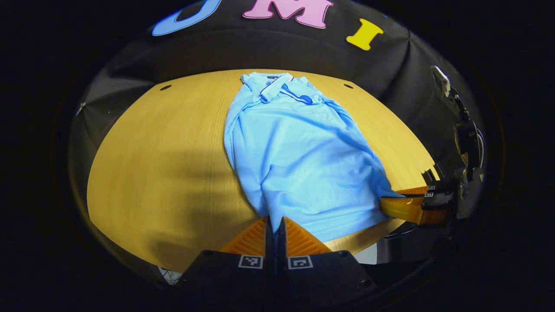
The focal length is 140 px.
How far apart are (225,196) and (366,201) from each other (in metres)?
0.20

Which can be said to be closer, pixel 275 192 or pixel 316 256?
pixel 316 256

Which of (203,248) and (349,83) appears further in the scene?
(349,83)

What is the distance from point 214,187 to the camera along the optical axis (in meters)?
0.16

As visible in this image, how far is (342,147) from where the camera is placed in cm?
22.7

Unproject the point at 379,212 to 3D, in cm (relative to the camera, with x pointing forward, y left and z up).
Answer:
(15.6, -16.0, -9.4)

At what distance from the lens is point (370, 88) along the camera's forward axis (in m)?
0.60

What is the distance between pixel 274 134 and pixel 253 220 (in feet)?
0.50

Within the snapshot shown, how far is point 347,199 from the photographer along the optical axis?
0.550 feet

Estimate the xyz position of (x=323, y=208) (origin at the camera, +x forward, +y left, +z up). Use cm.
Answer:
(15.8, -6.0, -6.9)

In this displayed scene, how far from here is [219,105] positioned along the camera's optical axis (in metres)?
0.27

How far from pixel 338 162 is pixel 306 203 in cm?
9.7

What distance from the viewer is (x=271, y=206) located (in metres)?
0.14

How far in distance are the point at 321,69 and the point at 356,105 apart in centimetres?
35.1

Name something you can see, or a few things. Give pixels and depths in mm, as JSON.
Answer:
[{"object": "round wooden table", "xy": [164, 173], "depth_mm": 157}, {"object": "light blue polo shirt", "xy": [299, 160], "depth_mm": 199}]

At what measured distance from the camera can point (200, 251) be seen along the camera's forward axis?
10.6 centimetres

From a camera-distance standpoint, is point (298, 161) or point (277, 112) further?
point (277, 112)

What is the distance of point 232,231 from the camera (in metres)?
0.13
